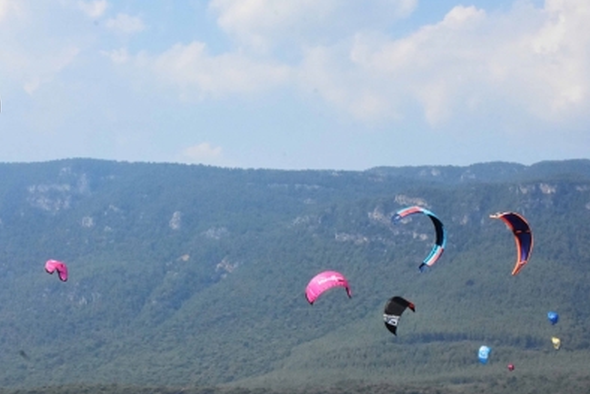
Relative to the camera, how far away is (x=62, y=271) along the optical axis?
66.5 metres

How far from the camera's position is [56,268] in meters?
67.1

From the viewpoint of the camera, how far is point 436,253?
1895 inches

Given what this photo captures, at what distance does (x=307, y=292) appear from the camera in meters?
48.8

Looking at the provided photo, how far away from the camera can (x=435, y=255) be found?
157 ft
